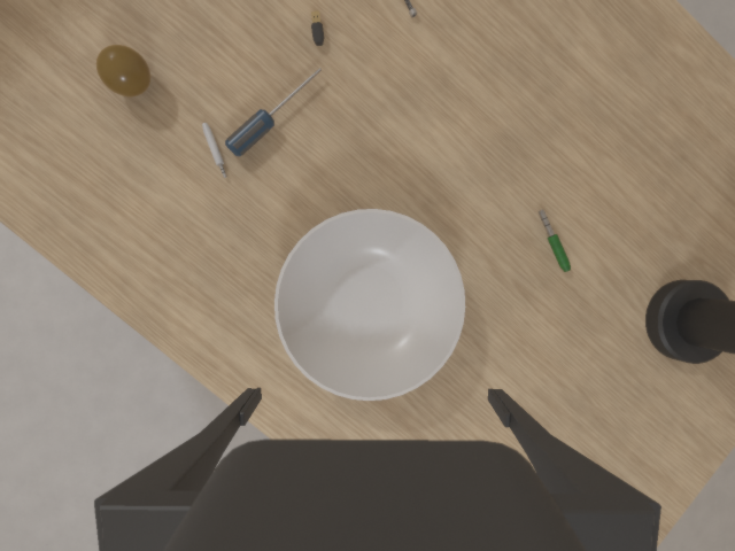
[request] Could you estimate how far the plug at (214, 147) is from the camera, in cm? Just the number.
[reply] 38.6
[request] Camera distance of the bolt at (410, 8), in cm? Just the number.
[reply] 40.5
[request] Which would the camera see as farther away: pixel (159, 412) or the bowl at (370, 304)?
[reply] pixel (159, 412)
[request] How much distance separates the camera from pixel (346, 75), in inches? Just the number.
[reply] 15.9
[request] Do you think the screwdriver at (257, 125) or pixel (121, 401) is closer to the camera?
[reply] screwdriver at (257, 125)
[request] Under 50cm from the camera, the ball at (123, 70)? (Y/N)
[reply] Y
